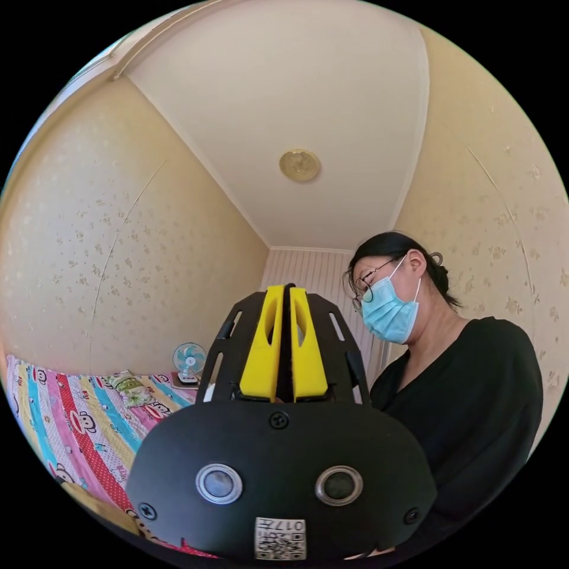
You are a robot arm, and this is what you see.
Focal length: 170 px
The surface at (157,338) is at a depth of 149.6 cm.
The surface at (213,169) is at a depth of 187.7 cm.
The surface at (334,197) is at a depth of 210.6 cm.
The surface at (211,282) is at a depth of 227.7 cm.
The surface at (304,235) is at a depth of 313.4 cm.
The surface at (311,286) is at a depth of 321.0 cm.
